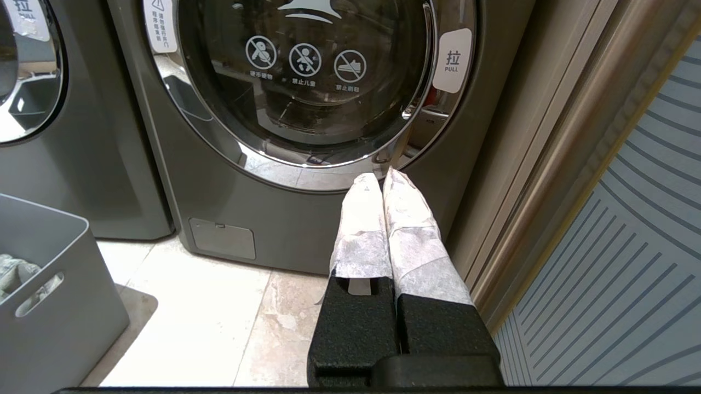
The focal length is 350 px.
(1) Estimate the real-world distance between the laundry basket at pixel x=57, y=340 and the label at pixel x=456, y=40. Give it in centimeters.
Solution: around 82.3 centimetres
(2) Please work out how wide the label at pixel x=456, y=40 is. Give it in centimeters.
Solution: around 5.3 centimetres
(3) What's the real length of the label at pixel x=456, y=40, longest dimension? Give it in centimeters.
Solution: around 9.6 centimetres
